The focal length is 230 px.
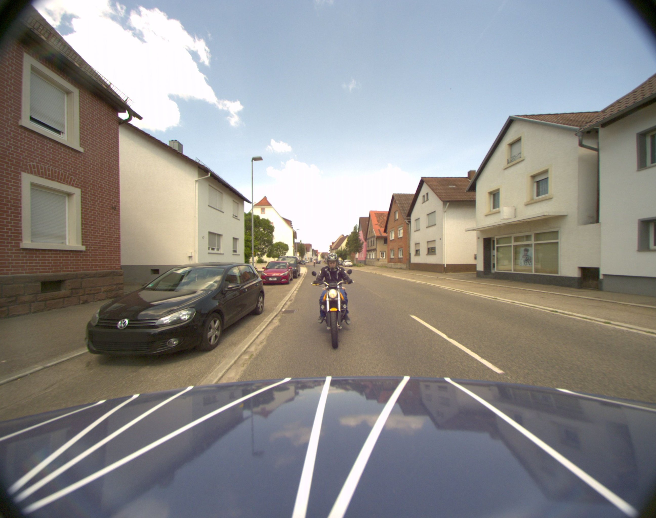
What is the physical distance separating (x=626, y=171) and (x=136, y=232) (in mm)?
21673

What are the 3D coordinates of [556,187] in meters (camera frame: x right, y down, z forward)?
(9.99, -3.27, 10.13)

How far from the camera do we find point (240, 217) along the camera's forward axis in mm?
20021

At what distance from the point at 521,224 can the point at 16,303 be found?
717 inches

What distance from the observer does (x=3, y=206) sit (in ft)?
17.4

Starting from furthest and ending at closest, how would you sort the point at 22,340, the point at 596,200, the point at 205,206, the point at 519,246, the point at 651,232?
the point at 205,206 → the point at 519,246 → the point at 596,200 → the point at 651,232 → the point at 22,340

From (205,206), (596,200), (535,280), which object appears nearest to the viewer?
(596,200)

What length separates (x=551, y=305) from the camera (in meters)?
7.41

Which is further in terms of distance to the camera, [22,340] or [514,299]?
[514,299]

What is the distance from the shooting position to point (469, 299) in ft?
29.4

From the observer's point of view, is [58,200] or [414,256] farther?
[414,256]

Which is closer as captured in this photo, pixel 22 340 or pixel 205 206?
pixel 22 340

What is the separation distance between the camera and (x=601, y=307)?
23.1 ft

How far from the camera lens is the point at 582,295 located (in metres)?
8.69

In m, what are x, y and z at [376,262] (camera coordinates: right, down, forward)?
(9.22, 0.18, 44.77)

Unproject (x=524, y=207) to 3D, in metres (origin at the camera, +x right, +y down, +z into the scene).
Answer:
(9.92, -2.77, 11.73)

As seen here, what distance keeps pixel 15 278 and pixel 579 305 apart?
15.7m

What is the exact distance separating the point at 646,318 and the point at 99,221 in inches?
621

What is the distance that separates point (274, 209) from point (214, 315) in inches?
1910

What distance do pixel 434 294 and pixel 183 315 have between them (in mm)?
9665

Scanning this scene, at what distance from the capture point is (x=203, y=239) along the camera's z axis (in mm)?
14016

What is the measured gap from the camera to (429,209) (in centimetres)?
2267

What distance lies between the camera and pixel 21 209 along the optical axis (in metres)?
5.61
